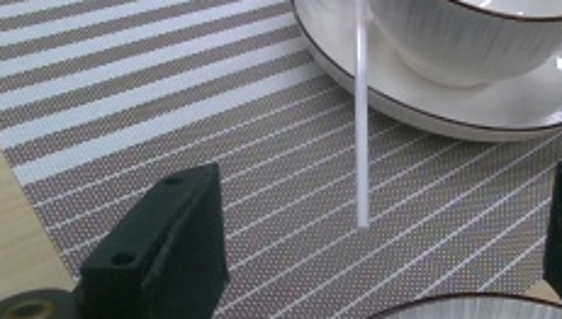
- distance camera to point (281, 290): 20.1 cm
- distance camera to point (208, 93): 27.0 cm
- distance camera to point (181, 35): 29.8 cm
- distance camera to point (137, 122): 25.1 cm
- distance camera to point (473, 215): 23.5 cm
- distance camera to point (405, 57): 26.6 cm
